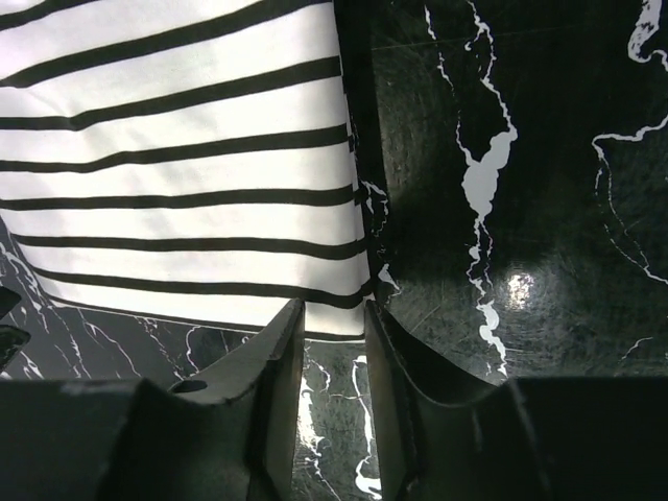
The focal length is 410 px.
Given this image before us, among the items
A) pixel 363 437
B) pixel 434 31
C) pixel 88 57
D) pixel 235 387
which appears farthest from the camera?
pixel 363 437

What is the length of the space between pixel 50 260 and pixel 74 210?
0.126 ft

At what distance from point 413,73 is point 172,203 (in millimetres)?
102

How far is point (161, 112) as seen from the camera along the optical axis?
14.2 centimetres

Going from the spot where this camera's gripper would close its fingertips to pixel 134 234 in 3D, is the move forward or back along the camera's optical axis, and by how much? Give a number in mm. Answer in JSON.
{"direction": "forward", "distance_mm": 25}

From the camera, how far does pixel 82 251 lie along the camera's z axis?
0.616 ft

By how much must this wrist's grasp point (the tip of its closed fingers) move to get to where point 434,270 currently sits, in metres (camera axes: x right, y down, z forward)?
(0.037, -0.013, 0.002)

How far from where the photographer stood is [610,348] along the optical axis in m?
0.139

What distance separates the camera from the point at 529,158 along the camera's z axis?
122 mm

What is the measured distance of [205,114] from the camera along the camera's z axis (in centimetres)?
13.8

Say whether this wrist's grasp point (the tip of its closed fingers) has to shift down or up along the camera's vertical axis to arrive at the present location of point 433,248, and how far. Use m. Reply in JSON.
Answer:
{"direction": "up", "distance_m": 0.022}

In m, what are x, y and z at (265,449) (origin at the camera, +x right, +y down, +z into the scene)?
(-0.013, 0.034, 0.072)

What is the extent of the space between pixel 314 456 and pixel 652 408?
232 mm

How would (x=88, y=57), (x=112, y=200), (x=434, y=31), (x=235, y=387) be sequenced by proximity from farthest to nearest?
1. (x=112, y=200)
2. (x=88, y=57)
3. (x=434, y=31)
4. (x=235, y=387)

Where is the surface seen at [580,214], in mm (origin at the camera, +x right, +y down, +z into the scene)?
(74, -12, 124)

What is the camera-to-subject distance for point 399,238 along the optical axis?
0.151 meters

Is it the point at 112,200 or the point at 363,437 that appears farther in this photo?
the point at 363,437

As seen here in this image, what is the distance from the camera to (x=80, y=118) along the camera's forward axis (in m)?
0.153

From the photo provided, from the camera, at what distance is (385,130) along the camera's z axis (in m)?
0.135

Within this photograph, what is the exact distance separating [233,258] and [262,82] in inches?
2.66

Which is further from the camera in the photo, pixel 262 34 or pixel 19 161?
pixel 19 161

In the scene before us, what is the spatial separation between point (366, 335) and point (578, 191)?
0.261ft

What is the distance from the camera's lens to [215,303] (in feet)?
0.566

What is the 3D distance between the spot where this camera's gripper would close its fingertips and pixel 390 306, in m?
0.029

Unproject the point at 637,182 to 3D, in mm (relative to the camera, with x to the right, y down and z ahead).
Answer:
(84, -21, 114)

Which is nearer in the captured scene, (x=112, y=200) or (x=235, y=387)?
(x=235, y=387)

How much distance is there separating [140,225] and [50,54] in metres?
0.067
